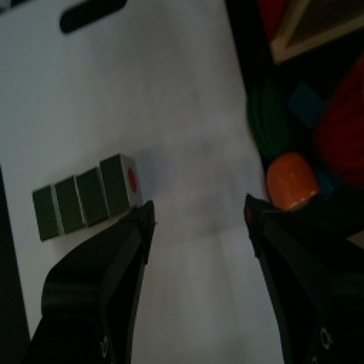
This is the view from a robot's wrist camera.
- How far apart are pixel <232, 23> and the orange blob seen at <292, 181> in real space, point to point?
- 13.2cm.
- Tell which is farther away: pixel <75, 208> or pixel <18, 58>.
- Pixel <18, 58>.
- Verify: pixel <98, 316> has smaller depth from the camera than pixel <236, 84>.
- Yep.
